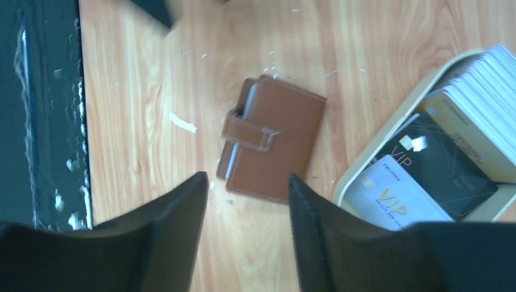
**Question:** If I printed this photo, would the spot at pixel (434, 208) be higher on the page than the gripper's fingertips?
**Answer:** no

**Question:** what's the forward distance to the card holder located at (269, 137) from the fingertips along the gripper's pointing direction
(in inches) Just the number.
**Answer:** 2.7

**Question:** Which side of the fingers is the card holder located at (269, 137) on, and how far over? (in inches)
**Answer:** 0.7 right

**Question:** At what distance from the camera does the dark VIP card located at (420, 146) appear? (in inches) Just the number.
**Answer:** 8.6

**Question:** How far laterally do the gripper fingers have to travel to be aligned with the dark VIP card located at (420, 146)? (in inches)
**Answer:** 5.7 right

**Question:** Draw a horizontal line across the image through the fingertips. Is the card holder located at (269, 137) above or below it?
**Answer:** above

